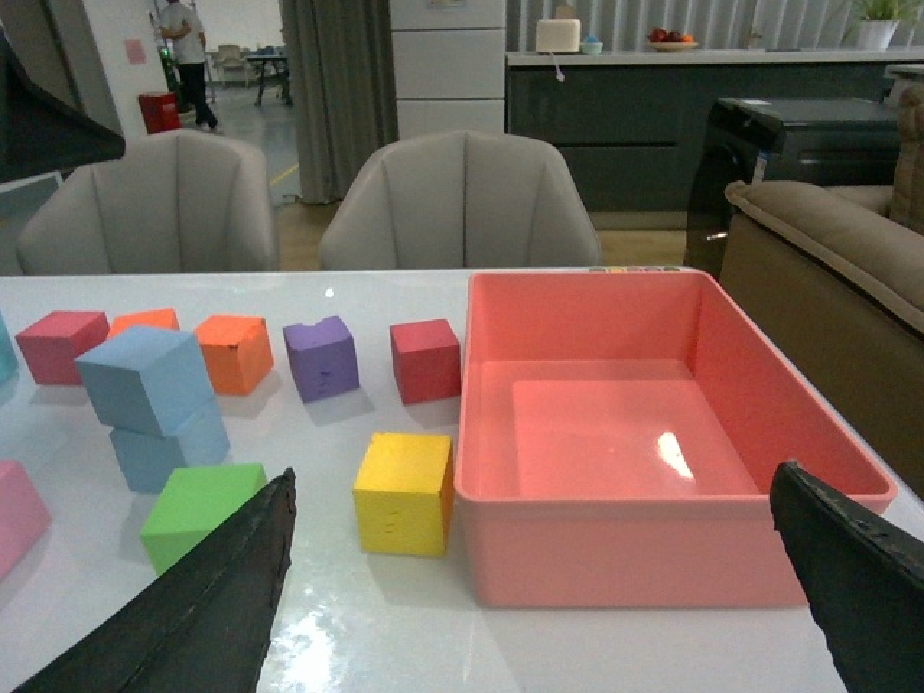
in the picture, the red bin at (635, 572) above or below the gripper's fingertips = below
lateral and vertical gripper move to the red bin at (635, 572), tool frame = right by 9.6 cm; down by 21.7 cm
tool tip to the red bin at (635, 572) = 28.5 cm
